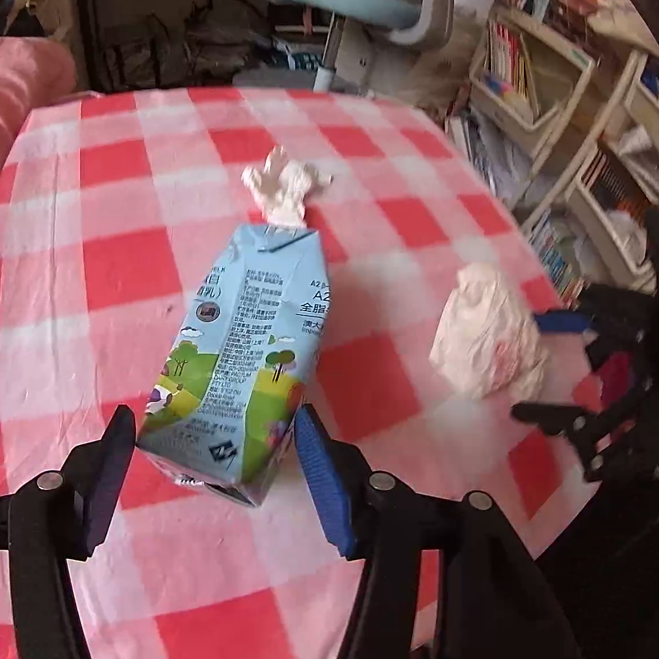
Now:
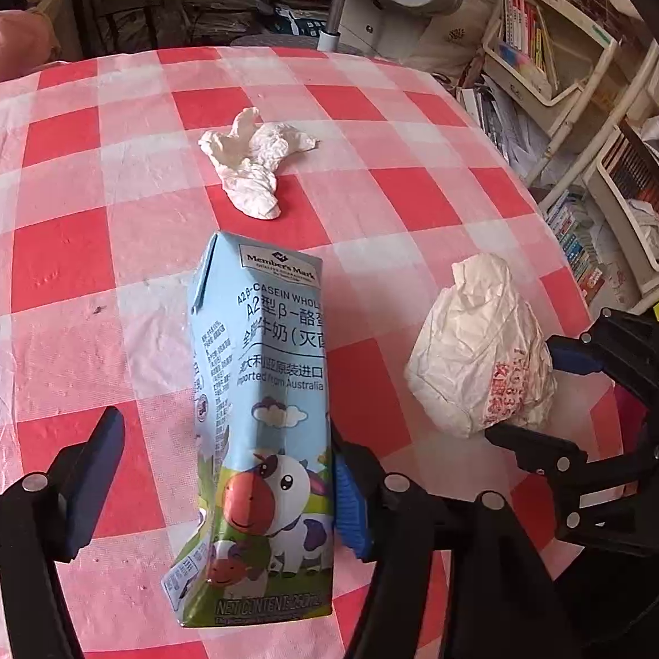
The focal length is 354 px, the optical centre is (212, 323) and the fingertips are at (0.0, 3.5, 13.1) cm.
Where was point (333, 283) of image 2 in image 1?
[354, 292]
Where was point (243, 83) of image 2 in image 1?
[266, 124]
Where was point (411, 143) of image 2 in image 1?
[408, 176]
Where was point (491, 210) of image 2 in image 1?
[477, 230]
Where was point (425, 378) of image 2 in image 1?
[446, 356]
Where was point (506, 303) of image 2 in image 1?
[498, 297]
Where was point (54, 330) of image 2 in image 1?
[131, 326]
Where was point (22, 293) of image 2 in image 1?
[96, 295]
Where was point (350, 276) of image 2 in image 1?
[367, 286]
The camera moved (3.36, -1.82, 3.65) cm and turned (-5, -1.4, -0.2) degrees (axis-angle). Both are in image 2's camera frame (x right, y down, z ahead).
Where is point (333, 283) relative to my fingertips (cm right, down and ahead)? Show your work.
Match in image 1: (354, 292)
Lens distortion: too large to triangulate
Depth ~ 16.6 cm
Right of the camera ~ 5.9 cm
Down from the camera ~ -2.0 cm
Offset = (right, down, depth) - fingertips = (5.9, -2.0, 16.6) - (0.0, 3.5, 13.1) = (5.9, -5.5, 3.5) cm
Is that point where the fingertips would close? no
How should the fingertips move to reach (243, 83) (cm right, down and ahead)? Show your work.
Match in image 1: (266, 124)
Lens distortion: too large to triangulate
Depth ~ 23.6 cm
Right of the camera ~ 2.5 cm
Down from the camera ~ -19.3 cm
Offset = (right, down, depth) - fingertips = (2.5, -19.3, 23.6) - (0.0, 3.5, 13.1) = (2.5, -22.8, 10.5) cm
Is that point where the fingertips would close? no
